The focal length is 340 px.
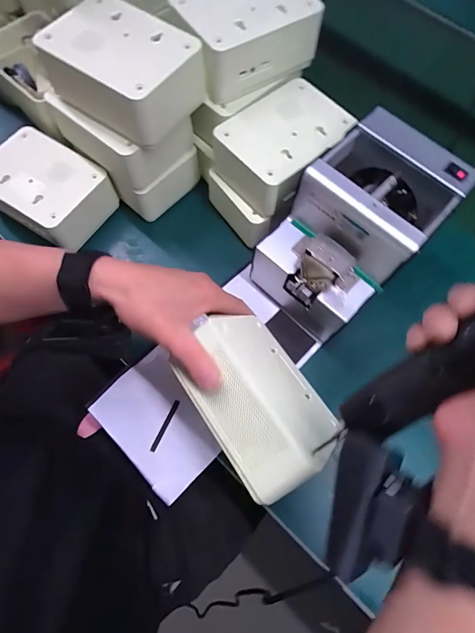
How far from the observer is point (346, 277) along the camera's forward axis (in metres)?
0.344

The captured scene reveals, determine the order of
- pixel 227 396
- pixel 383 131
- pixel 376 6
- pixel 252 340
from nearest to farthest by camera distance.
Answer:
pixel 227 396, pixel 252 340, pixel 383 131, pixel 376 6

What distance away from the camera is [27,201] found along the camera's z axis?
15.46 inches

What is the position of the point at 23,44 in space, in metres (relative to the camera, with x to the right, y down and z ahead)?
(-0.274, -0.347, 0.430)

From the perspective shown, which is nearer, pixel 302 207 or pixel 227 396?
pixel 227 396

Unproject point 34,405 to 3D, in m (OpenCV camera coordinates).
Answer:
(-0.280, 0.124, 0.459)

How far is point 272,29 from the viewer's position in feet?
1.121

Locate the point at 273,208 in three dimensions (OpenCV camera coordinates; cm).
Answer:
(4.0, -12.1, 37.9)

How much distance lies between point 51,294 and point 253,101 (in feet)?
1.011

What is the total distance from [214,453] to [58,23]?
0.463 metres

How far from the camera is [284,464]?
23.2cm

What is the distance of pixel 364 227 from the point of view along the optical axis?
1.009 feet

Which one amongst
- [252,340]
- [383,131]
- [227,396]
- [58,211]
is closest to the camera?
[227,396]

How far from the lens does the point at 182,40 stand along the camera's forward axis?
1.075ft

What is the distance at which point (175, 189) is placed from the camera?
17.61 inches

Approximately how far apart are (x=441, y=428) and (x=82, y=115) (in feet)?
1.435

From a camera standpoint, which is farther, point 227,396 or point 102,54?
point 102,54

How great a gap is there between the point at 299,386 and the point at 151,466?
0.181 meters

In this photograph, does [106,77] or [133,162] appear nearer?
[106,77]

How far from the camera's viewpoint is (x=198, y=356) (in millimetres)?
255

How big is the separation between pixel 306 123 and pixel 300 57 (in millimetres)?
78

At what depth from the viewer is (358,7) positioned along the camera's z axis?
645 mm

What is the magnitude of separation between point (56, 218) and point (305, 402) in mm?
342
